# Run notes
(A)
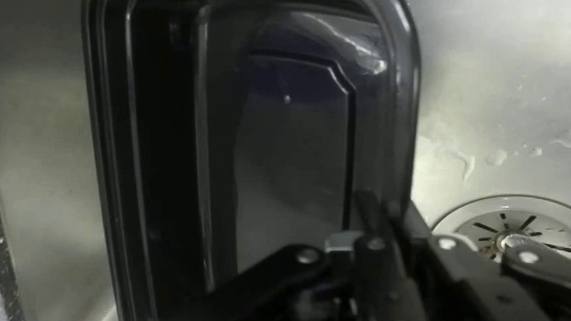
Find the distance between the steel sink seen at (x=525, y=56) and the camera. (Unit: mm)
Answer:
About 239 mm.
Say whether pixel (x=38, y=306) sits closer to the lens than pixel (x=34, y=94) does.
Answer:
No
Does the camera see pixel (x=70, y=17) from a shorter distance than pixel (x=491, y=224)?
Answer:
Yes
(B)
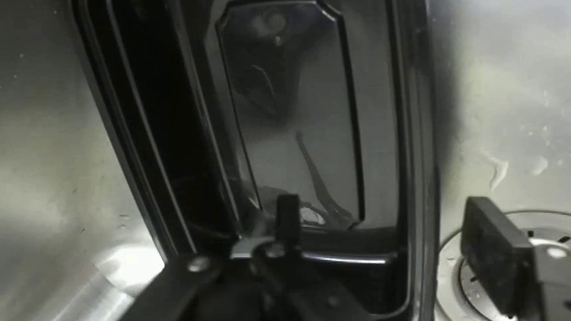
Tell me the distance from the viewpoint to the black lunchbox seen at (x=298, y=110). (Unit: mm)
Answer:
Estimated at 254 mm.
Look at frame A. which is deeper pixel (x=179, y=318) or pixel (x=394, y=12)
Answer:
It's pixel (x=394, y=12).
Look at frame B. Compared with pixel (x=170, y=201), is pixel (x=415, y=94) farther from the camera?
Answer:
No
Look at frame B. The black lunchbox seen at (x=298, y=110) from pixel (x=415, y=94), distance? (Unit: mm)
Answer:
Close to 65 mm.
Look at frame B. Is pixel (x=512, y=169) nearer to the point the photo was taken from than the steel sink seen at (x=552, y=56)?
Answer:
No
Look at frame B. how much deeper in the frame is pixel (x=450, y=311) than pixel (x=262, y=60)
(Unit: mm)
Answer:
Around 44 mm deeper.
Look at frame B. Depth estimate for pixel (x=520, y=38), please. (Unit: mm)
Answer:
195 mm, roughly.
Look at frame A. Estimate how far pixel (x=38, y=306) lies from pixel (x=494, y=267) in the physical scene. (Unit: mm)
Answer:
Close to 274 mm.
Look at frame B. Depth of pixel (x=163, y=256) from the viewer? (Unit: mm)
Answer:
Roughly 295 mm from the viewpoint.
